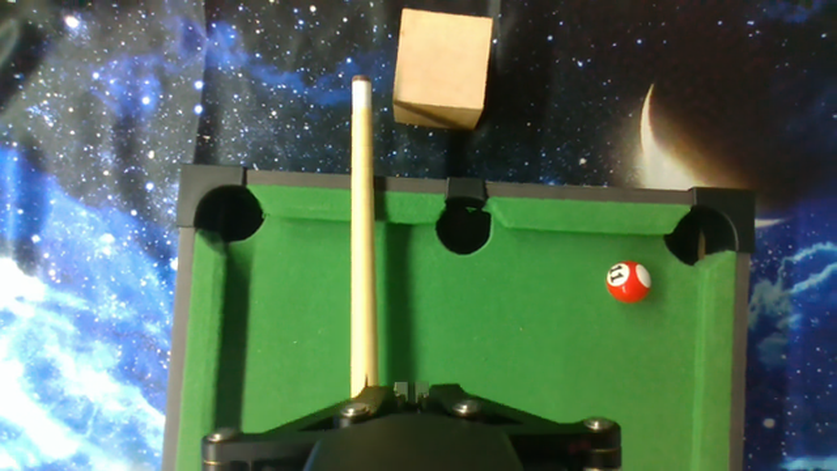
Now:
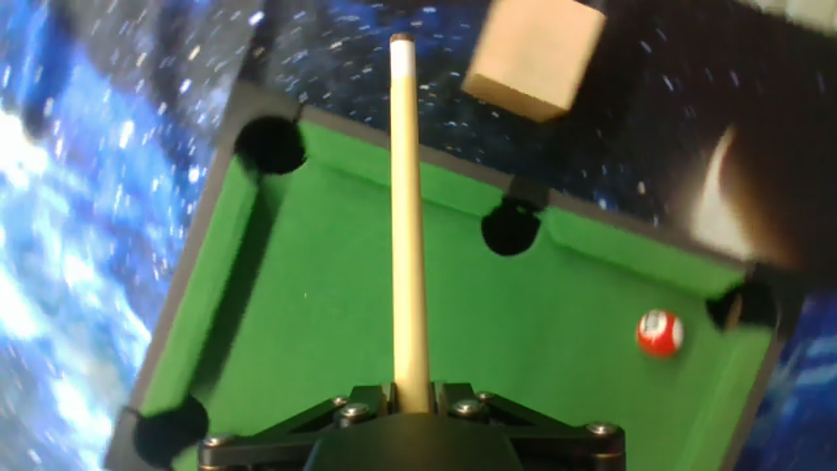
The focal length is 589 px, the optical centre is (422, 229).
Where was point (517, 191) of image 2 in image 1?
[455, 191]
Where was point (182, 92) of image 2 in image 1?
[148, 193]
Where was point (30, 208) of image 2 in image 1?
[40, 335]
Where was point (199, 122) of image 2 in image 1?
[168, 216]
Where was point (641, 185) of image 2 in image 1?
[581, 157]
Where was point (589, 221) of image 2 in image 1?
[528, 199]
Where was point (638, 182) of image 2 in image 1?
[578, 156]
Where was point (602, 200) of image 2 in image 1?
[550, 182]
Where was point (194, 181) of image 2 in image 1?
[175, 270]
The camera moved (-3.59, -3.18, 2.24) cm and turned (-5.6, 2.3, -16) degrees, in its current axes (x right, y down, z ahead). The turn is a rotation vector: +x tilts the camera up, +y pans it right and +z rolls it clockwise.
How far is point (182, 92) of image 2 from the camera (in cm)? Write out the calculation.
Same point in image 1: (148, 193)
Lens distortion: small
Without the rotation = (148, 193) rotated by (5.6, -2.3, 16) degrees = (144, 53)
Parallax in y = 53 - 92 = -39 px
Pixels from centre = 53 - 229 = -176 px
Depth = (focal length * move down - pixels from centre * move ahead) / parallax = (589 * (-3.18) - (-176) * 2.24) / (-39) = (-1873.02 - (-394.24)) / (-39) = -1478.78 / (-39) = 37.9 cm
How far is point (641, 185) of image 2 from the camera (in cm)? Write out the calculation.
Same point in image 1: (581, 157)
Lens distortion: small
Without the rotation = (581, 157) rotated by (5.6, -2.3, 16) degrees = (580, 143)
Parallax in x = 580 - 641 = -61 px
Pixels from centre = 580 - 422 = 158 px
Depth = (focal length * move right - pixels from centre * move ahead) / parallax = (589 * (-3.59) - 158 * 2.24) / (-61) = (-2114.51 - 353.92) / (-61) = -2468.43 / (-61) = 40.5 cm
